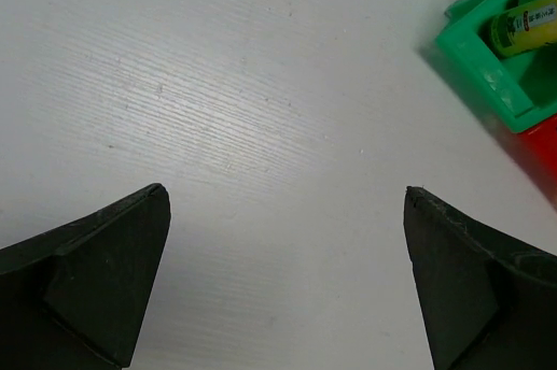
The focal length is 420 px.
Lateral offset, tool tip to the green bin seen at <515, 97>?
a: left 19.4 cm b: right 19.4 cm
b
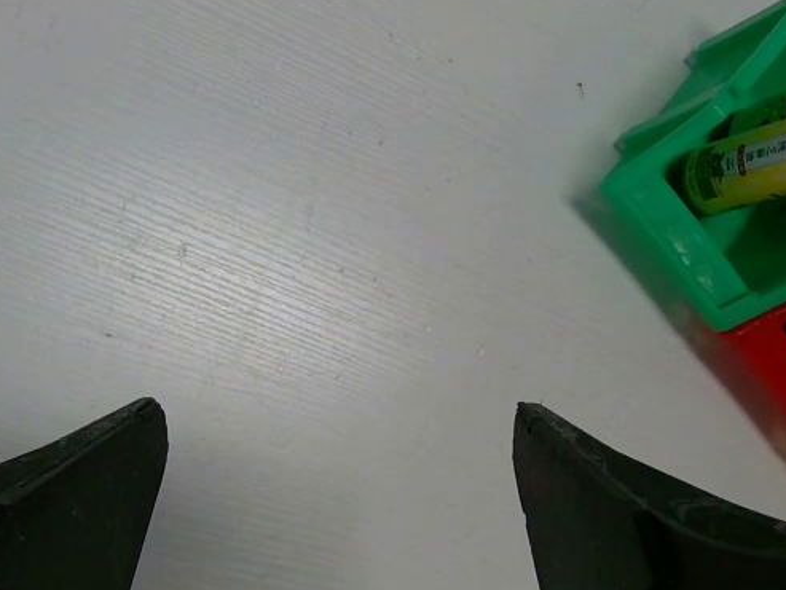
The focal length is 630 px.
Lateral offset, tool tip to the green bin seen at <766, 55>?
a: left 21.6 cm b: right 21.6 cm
b
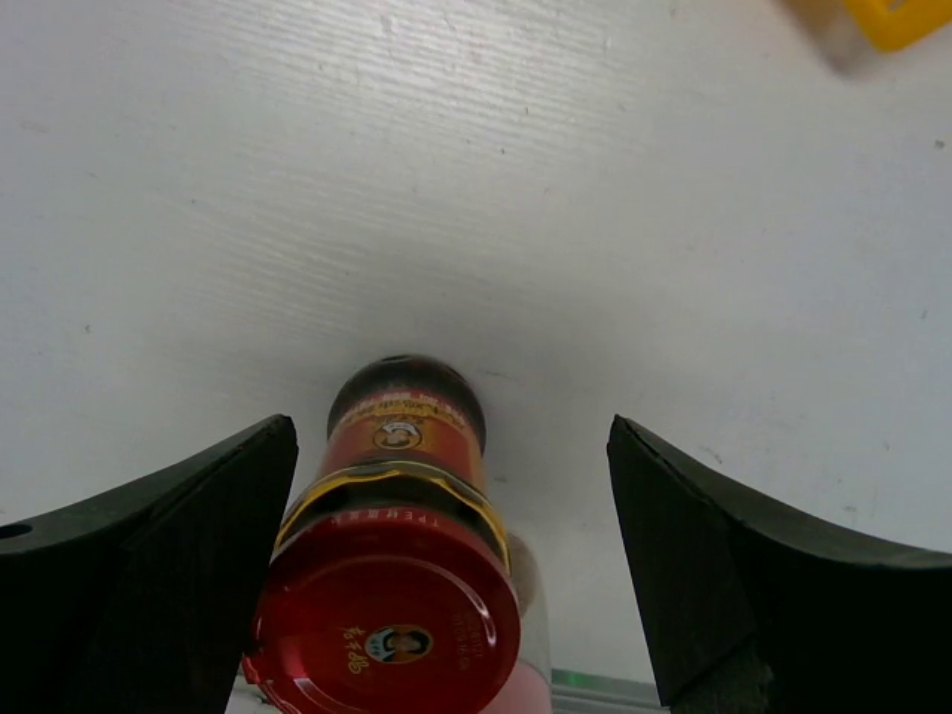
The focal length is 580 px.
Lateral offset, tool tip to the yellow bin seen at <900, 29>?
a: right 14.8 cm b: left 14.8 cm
a
